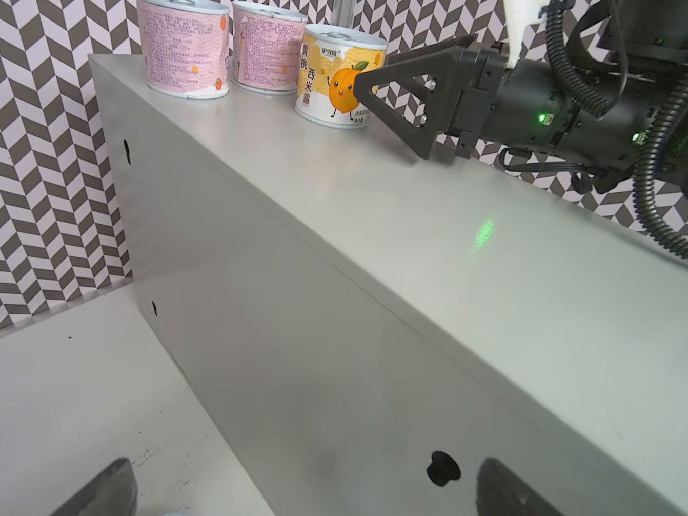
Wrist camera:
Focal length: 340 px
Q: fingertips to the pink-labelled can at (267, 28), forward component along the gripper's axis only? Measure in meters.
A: 0.322 meters
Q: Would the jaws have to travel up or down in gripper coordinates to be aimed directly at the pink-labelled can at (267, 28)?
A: up
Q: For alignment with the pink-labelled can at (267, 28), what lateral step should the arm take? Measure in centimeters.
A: left 2.3 centimeters
